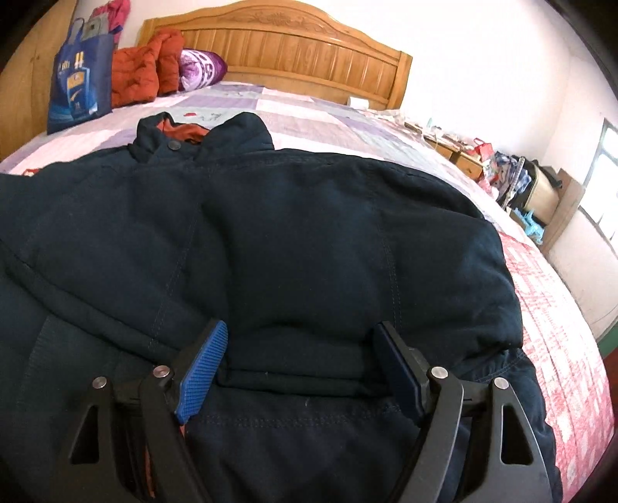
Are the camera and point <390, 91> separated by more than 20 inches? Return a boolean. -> true
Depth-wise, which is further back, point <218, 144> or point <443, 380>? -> point <218, 144>
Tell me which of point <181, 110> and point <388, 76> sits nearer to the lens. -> point <181, 110>
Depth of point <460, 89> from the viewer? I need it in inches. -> approximately 53.5 inches
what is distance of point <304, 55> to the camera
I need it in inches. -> approximately 45.8 inches
